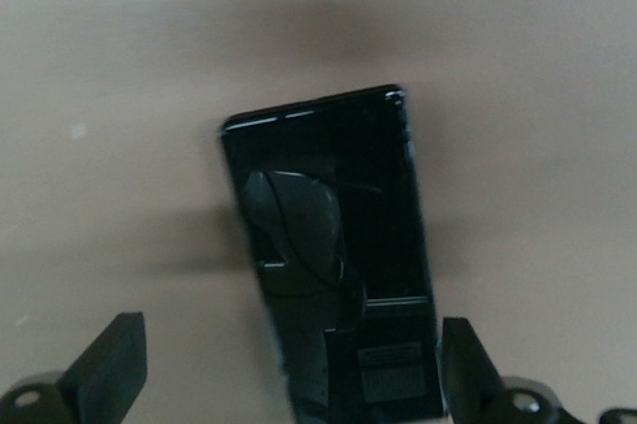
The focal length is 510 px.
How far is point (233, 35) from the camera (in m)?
0.186
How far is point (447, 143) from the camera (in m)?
0.205
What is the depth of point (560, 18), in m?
0.191
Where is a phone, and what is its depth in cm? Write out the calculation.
Pixel: (321, 168)
Opposite edges: (257, 276), (425, 249)
Apparent span = sqrt((425 - 257)^2 + (276 - 249)^2) = 170 px
Real span: about 6.9 cm
Depth = focal length * real span / apparent span = 510 * 6.9 / 170 = 20.7 cm
